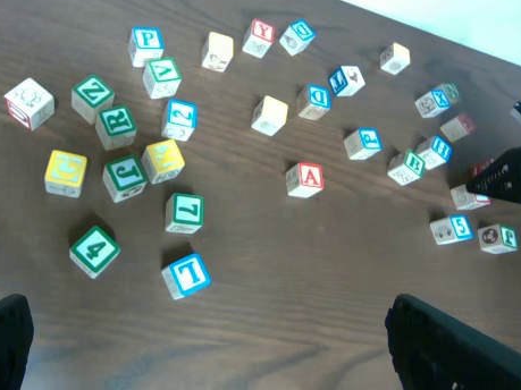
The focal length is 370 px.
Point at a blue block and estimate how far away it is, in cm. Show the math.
Location: (184, 276)
Endpoints: (167, 285), (205, 266)
Size in the image = √((205 − 167)² + (285 − 266)²) = 42 px
Actual size ≈ 3.8 cm
Distance = focal length × actual size ÷ size in the image = 370 × 3.8 ÷ 42 = 33.5 cm
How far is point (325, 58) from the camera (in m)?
0.539
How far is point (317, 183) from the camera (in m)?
0.409
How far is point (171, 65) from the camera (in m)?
0.401
